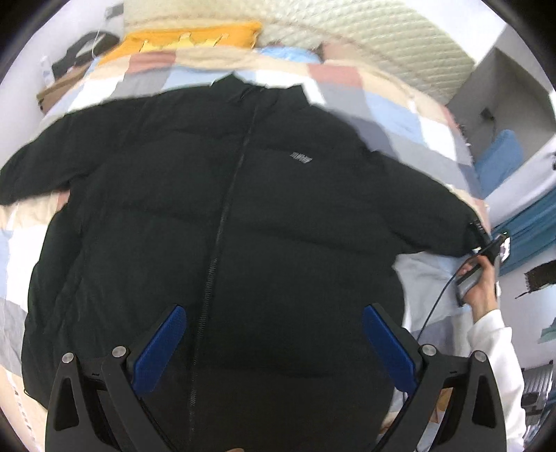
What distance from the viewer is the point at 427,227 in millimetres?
338

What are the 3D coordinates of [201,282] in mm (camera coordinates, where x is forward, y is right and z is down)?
(223, -82, 44)

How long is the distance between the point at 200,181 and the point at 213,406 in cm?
28.1

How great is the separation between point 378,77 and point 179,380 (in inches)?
37.47

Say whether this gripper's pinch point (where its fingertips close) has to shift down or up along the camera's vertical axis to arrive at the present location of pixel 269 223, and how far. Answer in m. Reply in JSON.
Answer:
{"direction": "up", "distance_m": 0.060}

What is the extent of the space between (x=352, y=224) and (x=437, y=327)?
0.288 meters

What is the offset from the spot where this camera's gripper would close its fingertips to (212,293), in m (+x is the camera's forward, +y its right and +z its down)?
(0.090, -0.067, 0.021)

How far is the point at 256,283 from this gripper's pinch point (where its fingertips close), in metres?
0.106

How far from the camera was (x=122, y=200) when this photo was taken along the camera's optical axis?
9.45 inches

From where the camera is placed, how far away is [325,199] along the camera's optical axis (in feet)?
1.002

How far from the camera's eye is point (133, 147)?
0.275 m

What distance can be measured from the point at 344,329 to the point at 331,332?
0.019 m

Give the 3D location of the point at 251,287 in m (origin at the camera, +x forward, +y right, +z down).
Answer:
(0.231, -0.026, 0.049)

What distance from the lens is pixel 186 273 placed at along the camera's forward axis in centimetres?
22.2

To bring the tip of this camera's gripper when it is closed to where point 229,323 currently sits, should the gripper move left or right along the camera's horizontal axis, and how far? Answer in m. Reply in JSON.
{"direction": "left", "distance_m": 0.048}

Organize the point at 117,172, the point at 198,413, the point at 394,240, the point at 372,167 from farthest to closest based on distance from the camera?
the point at 372,167 → the point at 394,240 → the point at 117,172 → the point at 198,413

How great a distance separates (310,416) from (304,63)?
3.014ft

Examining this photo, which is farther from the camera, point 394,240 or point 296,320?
point 394,240

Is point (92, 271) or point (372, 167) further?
point (372, 167)

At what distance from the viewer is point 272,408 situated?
7.11 inches

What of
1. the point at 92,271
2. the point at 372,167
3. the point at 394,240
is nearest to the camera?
the point at 92,271

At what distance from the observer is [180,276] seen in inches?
8.61

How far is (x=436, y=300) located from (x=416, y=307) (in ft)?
0.259

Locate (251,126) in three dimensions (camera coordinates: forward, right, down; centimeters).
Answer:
(34.3, -4.3, -21.0)

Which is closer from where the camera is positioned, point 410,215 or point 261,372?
point 261,372

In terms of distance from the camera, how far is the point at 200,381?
17.9 centimetres

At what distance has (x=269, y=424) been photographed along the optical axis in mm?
171
